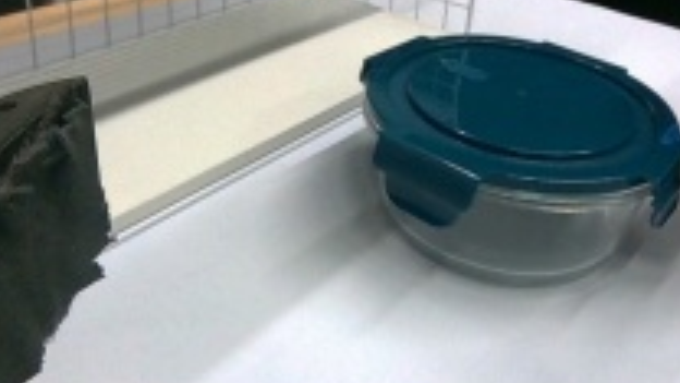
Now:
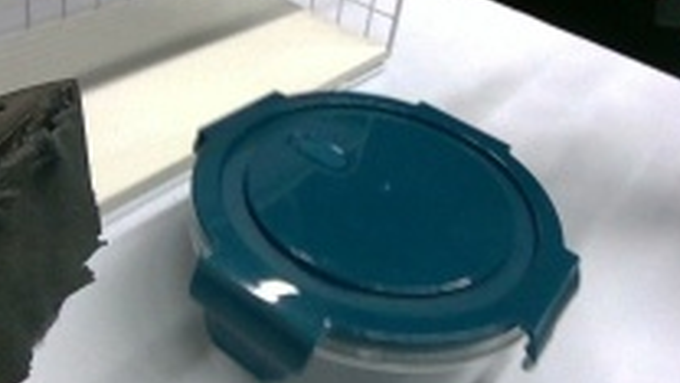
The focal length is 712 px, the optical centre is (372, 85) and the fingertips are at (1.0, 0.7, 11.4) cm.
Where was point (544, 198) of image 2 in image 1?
[659, 101]
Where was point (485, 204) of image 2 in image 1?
[606, 103]
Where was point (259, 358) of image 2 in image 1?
[433, 203]
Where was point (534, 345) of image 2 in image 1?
[659, 204]
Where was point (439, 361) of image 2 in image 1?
[579, 204]
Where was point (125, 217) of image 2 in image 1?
[264, 167]
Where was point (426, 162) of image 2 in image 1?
[552, 77]
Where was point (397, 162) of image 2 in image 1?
[528, 77]
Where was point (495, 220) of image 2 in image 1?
[616, 113]
